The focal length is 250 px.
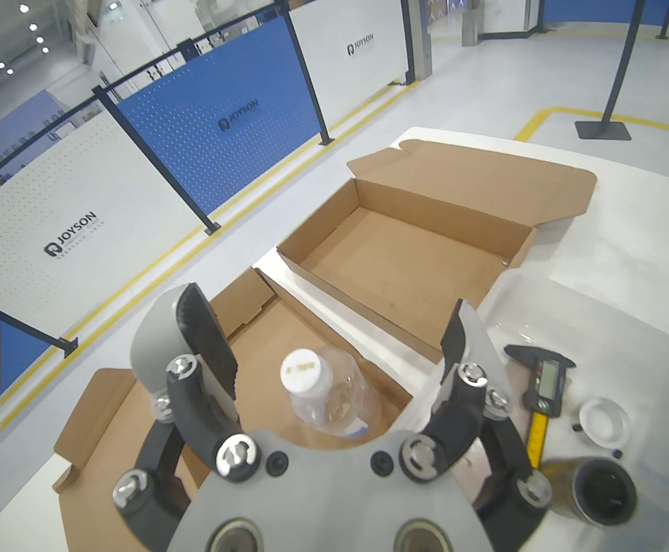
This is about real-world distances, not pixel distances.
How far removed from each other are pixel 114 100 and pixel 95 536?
7.374 feet

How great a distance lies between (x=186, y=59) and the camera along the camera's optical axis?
1.651 meters

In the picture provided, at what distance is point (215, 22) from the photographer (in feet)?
6.646

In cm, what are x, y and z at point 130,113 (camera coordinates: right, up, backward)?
(-131.1, 114.4, -154.0)

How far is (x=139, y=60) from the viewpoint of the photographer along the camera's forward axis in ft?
6.394

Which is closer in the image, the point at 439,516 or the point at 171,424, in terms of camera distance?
the point at 439,516

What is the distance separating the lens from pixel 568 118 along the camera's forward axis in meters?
1.632

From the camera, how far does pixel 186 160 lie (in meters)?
1.895

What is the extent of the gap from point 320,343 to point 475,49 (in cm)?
440.8

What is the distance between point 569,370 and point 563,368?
0.067ft

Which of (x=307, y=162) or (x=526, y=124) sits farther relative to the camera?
(x=307, y=162)

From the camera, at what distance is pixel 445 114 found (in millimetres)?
2144

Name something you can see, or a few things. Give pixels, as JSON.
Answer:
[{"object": "white ring", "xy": [603, 422]}, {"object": "clear bottle", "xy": [330, 393]}]

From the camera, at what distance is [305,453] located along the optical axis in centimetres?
6.1

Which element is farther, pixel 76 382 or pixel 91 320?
pixel 91 320

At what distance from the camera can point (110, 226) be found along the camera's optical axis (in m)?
1.758

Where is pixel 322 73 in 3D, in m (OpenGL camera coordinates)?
(-0.071, 1.989, -2.241)

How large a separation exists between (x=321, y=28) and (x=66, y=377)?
3.461 meters
